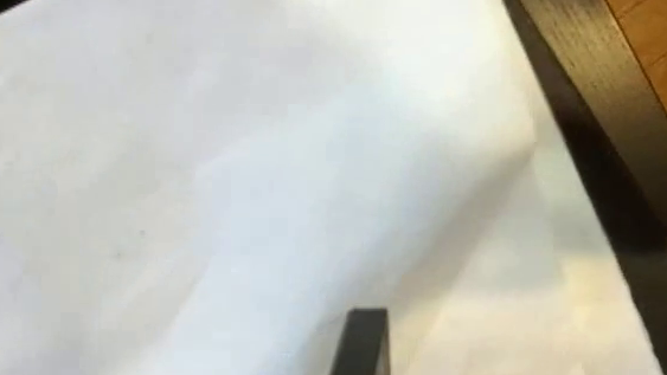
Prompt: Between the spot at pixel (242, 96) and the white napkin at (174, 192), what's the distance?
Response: 2.9cm

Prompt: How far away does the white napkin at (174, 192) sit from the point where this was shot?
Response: 21.5cm

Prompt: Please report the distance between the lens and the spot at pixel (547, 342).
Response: 21.8cm

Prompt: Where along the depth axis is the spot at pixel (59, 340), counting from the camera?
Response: 22.8cm

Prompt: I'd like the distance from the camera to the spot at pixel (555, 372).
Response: 22.0cm

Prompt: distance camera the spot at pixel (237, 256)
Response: 21.9cm

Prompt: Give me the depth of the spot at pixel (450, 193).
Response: 21.0cm

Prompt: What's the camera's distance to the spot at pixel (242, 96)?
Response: 20.8cm

